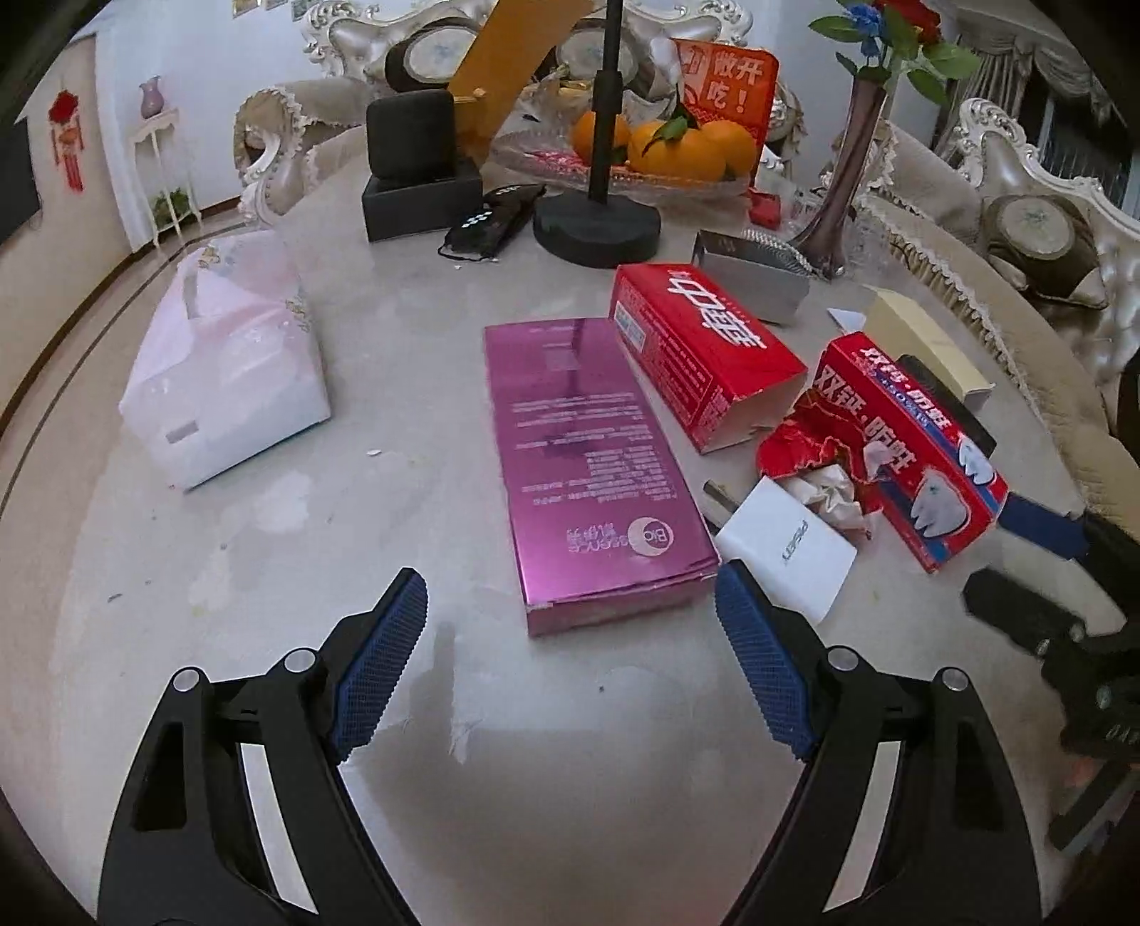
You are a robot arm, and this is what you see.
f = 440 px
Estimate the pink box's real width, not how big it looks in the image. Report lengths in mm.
Approx. 54 mm.
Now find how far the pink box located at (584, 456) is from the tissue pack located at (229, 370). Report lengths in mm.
Approx. 144 mm.
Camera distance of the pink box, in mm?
Approx. 137 mm.
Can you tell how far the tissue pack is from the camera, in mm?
Approx. 132 mm.
